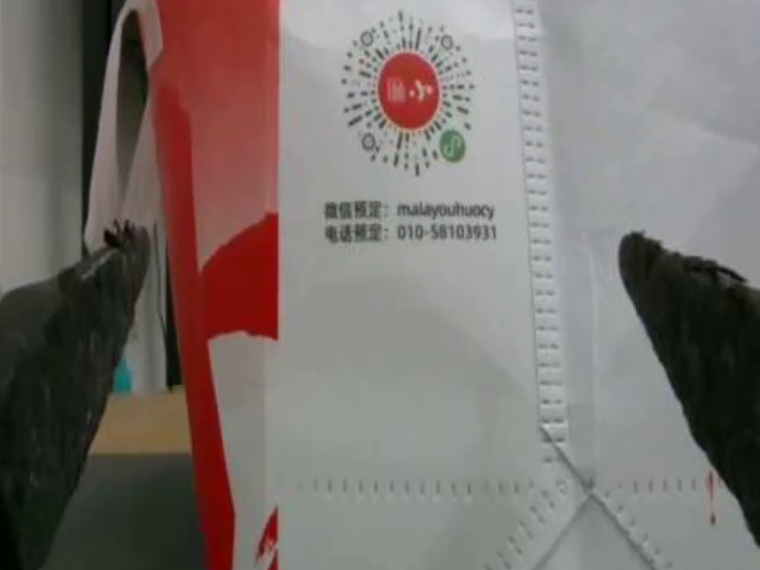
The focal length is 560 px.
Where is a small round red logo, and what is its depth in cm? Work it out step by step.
Position in the image: (408, 78)
Endpoints: (379, 97), (439, 84)
Span in the image = sqrt((439 - 379)**2 + (97 - 84)**2) = 61 px
Physical span ~ 2.1 cm
Distance from the camera = focal length * physical span / span in the image = 560 * 2.1 / 61 = 19.3 cm
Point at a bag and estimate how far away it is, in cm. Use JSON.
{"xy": [457, 61], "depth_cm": 19.6}
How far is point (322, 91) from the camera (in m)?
0.193
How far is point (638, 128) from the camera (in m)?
0.192
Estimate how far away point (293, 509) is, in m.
0.180
